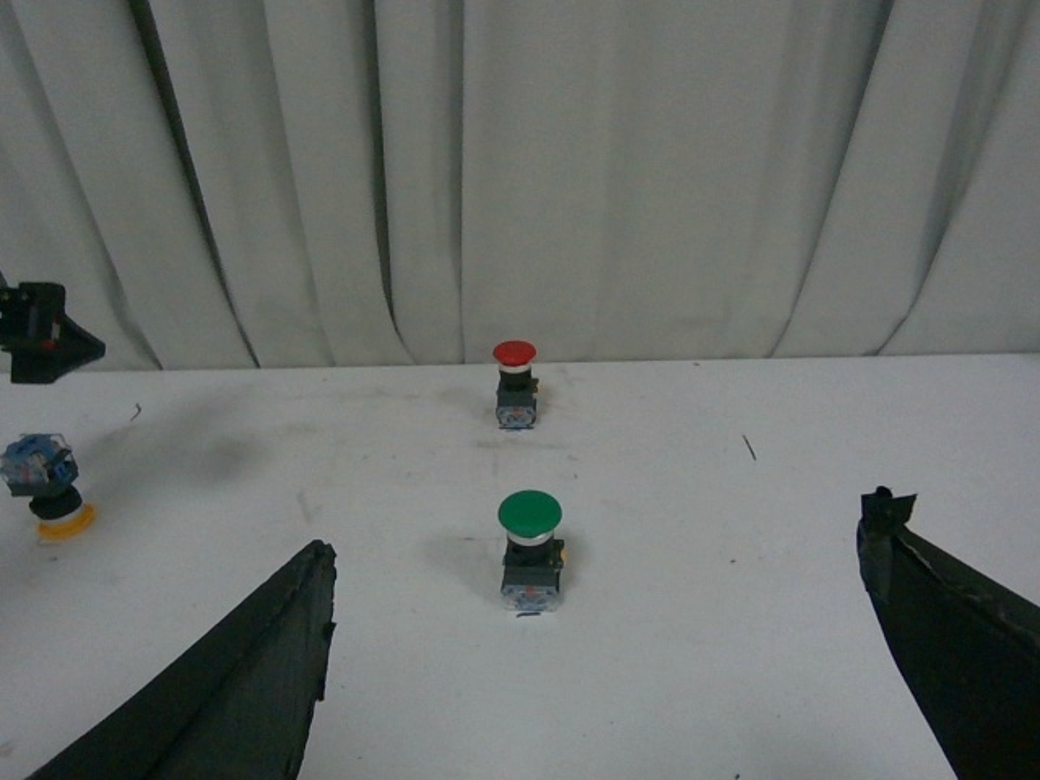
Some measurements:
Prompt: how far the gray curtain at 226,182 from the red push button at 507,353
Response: I get 0.295 metres.

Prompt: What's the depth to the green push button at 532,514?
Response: Maybe 0.383 metres.

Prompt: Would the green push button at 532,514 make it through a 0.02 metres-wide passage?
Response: Nope

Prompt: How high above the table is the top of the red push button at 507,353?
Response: Its top is 0.076 metres up.

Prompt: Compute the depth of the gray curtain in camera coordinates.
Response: Close to 0.575 metres.

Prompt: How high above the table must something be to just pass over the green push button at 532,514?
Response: It reaches 0.080 metres.

